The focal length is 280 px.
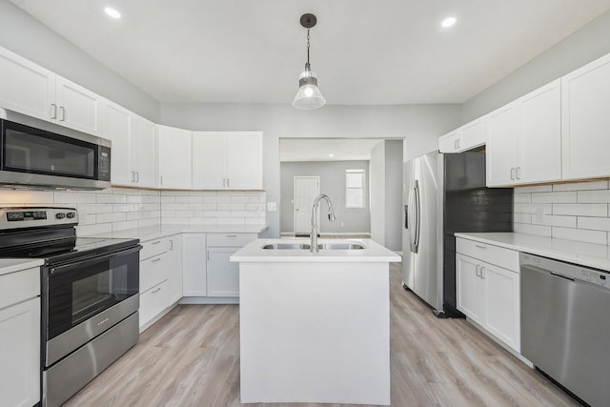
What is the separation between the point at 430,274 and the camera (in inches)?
119

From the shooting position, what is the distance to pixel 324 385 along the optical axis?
64.0 inches

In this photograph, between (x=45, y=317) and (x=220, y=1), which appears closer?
(x=45, y=317)

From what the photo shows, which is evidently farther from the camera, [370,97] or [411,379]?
[370,97]

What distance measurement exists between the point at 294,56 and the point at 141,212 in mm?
2523

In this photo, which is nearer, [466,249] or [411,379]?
[411,379]

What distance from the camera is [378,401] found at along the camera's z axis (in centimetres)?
161

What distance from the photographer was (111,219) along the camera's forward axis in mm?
2836

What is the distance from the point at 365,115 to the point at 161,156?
2701 mm

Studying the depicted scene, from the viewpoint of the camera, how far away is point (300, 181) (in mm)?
9180

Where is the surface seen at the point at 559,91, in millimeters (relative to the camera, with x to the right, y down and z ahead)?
(1834, -802, 1990)

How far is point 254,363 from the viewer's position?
5.37ft

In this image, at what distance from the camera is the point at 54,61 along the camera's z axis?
89.1 inches

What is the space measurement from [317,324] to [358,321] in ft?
0.79

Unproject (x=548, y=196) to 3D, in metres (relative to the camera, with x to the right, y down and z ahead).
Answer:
(2.18, -0.06, 2.47)

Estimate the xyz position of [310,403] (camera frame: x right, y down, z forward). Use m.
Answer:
(0.03, 1.18, 1.63)

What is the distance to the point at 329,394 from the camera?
162 cm

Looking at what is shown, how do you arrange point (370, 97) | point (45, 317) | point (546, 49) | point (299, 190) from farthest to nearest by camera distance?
point (299, 190)
point (370, 97)
point (546, 49)
point (45, 317)

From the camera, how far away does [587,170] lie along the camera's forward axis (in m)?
1.82

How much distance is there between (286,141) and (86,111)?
4.46 m

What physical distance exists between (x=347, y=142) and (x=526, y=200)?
415 cm

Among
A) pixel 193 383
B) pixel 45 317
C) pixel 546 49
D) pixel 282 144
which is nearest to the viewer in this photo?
pixel 45 317

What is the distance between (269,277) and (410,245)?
2399 mm
